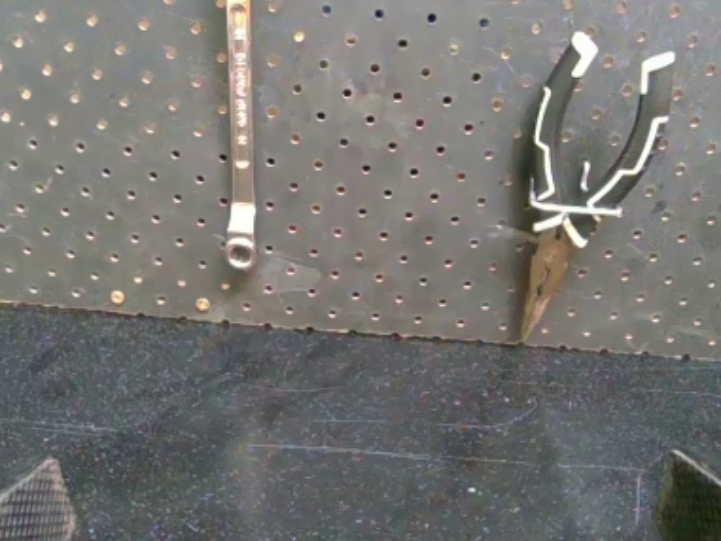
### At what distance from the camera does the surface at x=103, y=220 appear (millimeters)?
349

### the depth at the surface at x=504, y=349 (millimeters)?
377

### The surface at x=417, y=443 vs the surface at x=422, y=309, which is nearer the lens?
surface at x=417, y=443

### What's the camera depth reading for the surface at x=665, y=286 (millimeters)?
361

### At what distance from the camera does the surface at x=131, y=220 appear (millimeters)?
349

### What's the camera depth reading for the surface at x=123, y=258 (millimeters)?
359

